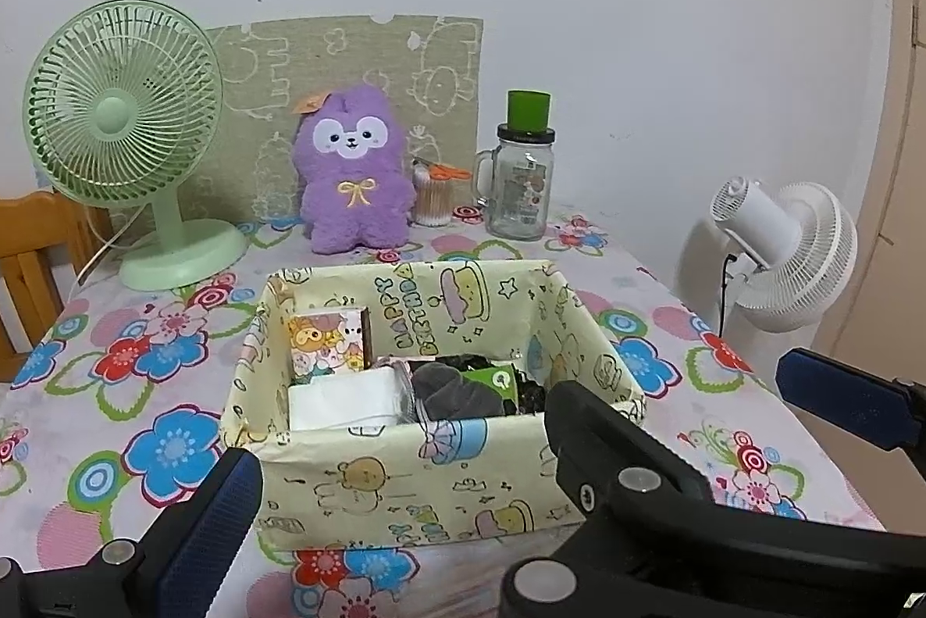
**Which is nearer the right edge of the frame, the green desk fan or the purple plush?**
the purple plush

**Compared with the purple plush, which side edge of the frame is the green desk fan farther from, left or right?**
right

